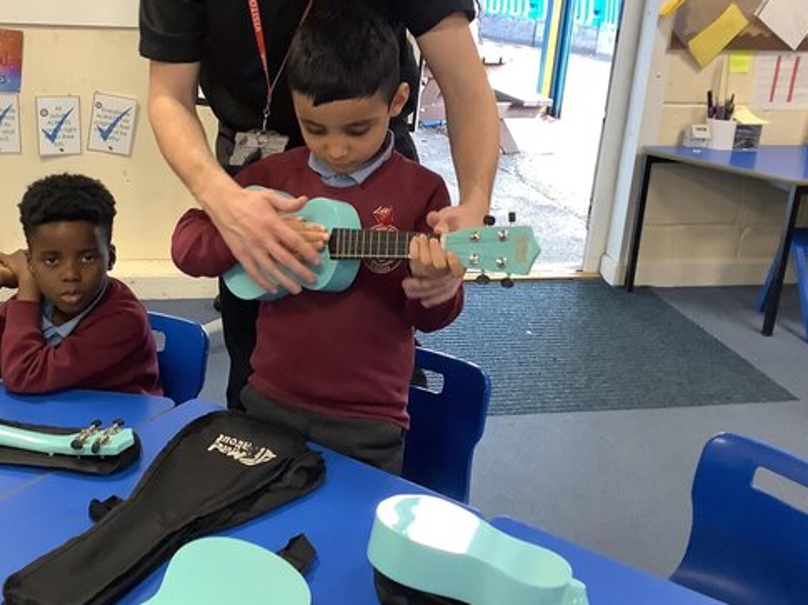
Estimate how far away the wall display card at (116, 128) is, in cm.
353.1
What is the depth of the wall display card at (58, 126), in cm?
351.0
